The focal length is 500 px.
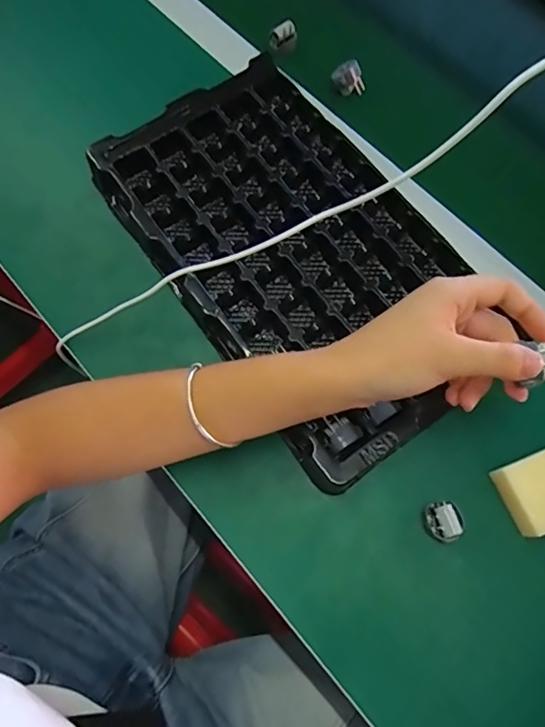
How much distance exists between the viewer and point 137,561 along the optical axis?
514mm

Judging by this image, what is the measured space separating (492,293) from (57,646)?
1.467ft

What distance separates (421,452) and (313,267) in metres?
0.179

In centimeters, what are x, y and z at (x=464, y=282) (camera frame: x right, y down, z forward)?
(11.8, -5.0, 30.6)

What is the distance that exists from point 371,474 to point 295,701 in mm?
263

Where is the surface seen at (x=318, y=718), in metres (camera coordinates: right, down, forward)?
(0.043, 0.331, 0.462)

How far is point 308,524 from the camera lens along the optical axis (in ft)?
1.214

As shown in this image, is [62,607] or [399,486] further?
[62,607]

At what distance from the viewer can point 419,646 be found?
33.6 cm

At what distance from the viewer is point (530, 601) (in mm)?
334

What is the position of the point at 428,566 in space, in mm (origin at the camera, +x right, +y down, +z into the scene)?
(112, 146, 356)

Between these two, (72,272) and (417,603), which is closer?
(417,603)

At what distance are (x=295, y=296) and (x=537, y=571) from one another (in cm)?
26.9

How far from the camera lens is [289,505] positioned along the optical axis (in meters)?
0.375

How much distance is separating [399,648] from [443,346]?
0.210 m

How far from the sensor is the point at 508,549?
0.352 m

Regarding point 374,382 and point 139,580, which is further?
point 139,580

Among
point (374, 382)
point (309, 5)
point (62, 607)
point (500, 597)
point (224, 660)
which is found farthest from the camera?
point (309, 5)

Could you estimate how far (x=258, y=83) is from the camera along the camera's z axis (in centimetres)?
46.9

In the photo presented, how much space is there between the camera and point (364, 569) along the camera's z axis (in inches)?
14.10

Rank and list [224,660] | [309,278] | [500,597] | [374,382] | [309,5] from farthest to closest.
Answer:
[309,5], [224,660], [309,278], [500,597], [374,382]

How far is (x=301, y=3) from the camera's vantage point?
2.270ft

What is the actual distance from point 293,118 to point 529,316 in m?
0.298
